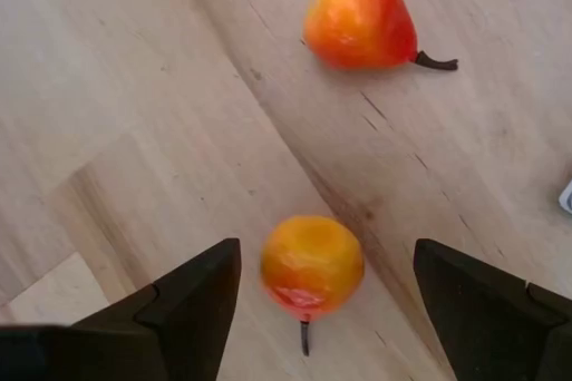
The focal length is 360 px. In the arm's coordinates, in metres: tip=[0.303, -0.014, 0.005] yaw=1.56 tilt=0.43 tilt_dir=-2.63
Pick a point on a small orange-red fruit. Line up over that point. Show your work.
Small orange-red fruit: at (312, 266)
Where the gripper would land: (330, 257)
Offset right in the image: about -0.004 m
Offset up in the image: about -0.001 m
Image right, in the arm's axes = (cos(yaw), sin(yaw)) = (cos(1.56), sin(1.56)) = (0.011, 1.000)
Image up, in the arm's axes = (-sin(yaw), cos(yaw)) = (-1.000, 0.011)
Move = offset right * image right + offset up * image up = -0.004 * (0.011, 1.000) + (-0.001) * (-1.000, 0.011) = (0.001, -0.004) m
Goal = tip + move = (0.303, -0.014) + (0.001, -0.004) = (0.304, -0.018) m
Length of the move = sqrt(0.001^2 + (-0.004)^2) = 0.004 m
Lined up already (within 0.02 m)? 0.004 < 0.02, so yes
